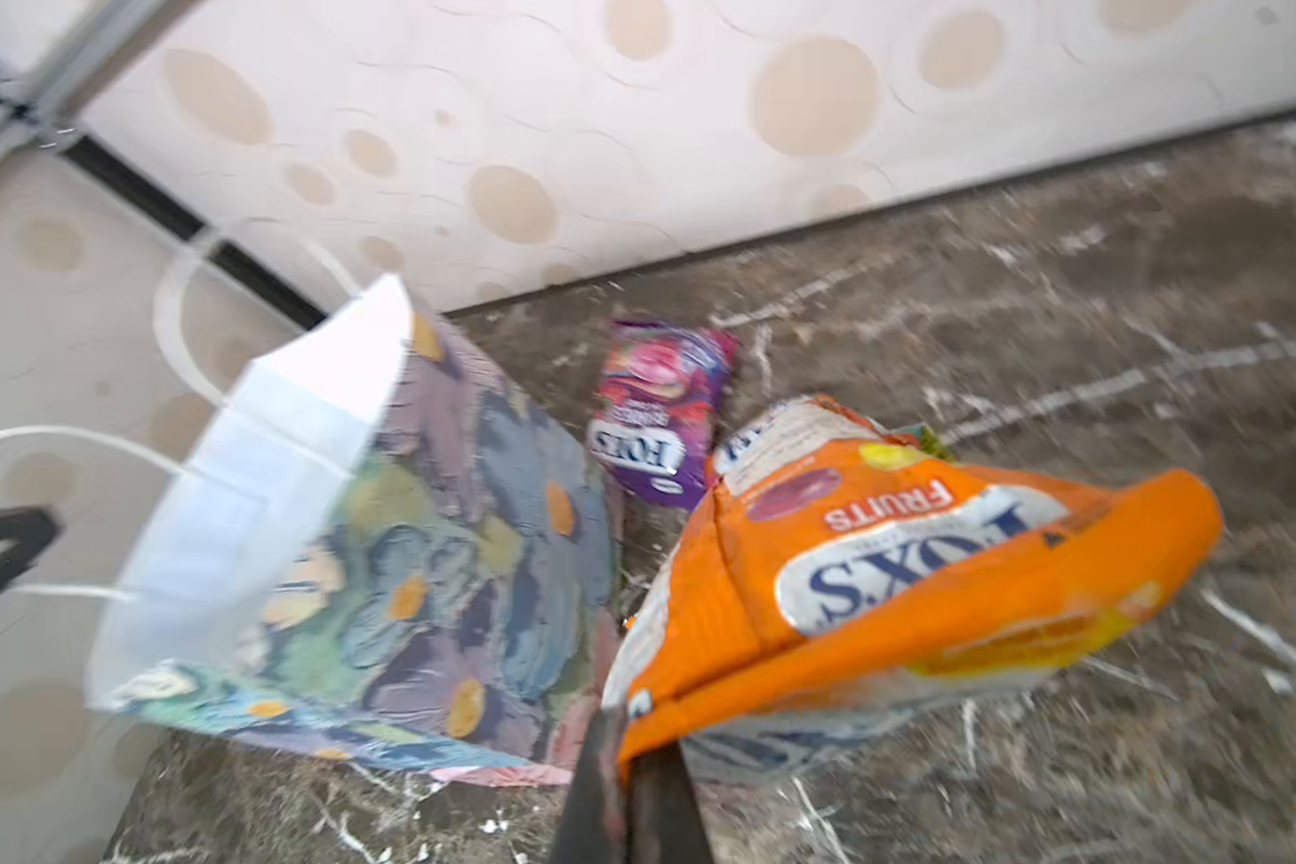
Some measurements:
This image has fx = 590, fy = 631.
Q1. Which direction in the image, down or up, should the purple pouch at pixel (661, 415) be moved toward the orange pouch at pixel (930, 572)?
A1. down

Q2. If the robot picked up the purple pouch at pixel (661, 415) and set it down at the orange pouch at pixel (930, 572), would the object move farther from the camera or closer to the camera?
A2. closer

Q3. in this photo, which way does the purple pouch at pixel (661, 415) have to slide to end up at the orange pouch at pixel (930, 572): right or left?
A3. right

